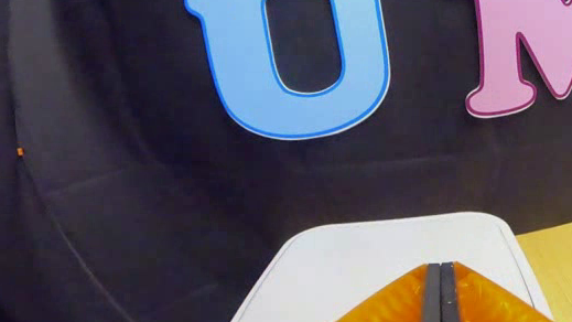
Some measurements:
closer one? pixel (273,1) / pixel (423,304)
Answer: Pixel (423,304)
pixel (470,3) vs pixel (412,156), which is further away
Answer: Pixel (412,156)
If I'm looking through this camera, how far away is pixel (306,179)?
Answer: 620 millimetres
